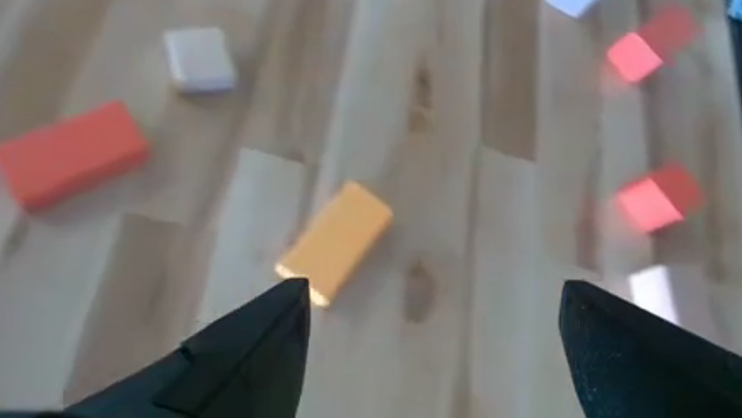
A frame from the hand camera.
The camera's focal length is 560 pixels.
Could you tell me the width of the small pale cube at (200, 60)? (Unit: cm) 3.2 cm
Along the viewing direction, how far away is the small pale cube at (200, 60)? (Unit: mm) 287 mm
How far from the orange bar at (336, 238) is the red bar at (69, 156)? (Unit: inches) 5.0 in
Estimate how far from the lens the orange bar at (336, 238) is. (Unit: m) 0.276 m
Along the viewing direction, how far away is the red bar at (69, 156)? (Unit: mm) 250 mm
